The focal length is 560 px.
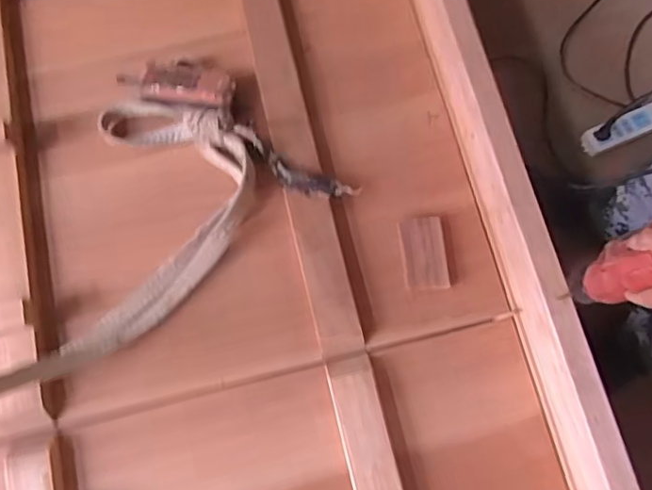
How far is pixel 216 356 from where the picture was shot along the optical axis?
3.099 ft

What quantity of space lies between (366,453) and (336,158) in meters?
0.505

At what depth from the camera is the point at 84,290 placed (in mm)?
979

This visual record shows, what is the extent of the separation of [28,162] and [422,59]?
29.84 inches

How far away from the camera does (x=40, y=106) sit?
1.077 meters

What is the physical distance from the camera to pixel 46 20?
1179mm

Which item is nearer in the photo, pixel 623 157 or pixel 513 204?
pixel 513 204

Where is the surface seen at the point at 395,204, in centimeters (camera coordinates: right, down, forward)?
(12.4, -7.3, 99.5)

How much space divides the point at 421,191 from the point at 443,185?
0.041 metres

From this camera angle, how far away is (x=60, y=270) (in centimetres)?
100.2

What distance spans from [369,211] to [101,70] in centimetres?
58.3

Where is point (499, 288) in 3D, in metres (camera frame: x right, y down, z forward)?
(0.298, 0.075, 0.950)

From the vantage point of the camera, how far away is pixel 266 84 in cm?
104.4

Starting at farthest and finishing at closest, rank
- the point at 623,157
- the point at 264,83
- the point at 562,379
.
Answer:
the point at 623,157 → the point at 264,83 → the point at 562,379

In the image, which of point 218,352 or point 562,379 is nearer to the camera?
point 562,379

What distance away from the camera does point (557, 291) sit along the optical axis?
2.689 ft

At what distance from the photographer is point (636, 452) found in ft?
3.313

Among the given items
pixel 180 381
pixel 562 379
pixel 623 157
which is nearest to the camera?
pixel 562 379

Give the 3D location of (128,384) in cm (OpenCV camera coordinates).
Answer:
(-33.2, 23.5, 94.3)

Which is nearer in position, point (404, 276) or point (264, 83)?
point (404, 276)

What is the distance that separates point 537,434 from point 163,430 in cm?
61.4

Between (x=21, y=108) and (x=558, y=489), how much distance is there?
1.142 metres

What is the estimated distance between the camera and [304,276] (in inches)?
37.04
